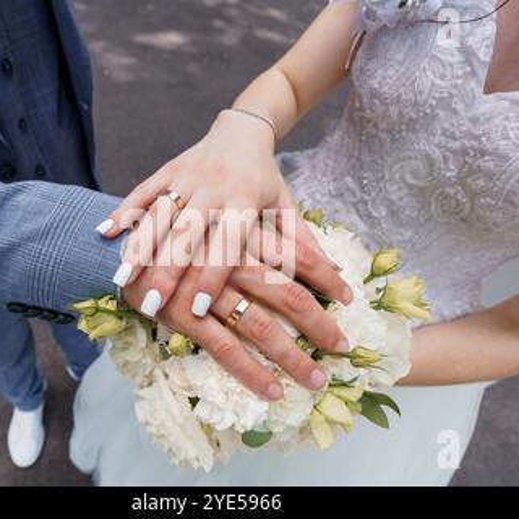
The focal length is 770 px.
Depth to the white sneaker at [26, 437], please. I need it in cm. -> 201.0 cm.
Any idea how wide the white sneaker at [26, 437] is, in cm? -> 9.4 cm.
